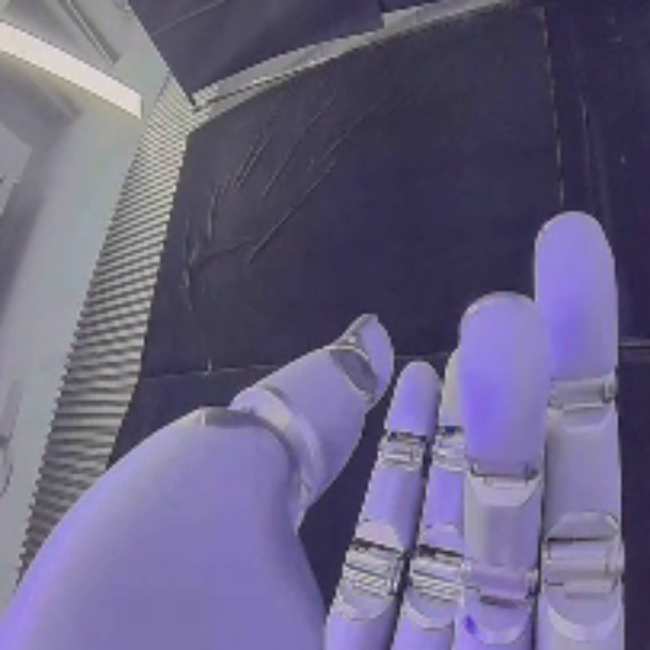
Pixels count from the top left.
Pixel (88, 126) has a depth from the camera of 195 cm.
Pixel (225, 75) has a depth from the camera of 131 cm.
Pixel (613, 49) has a depth from the camera of 82 cm.
Pixel (14, 110) has a depth from the camera of 169 cm.
Pixel (449, 276) has a depth from the camera of 77 cm.
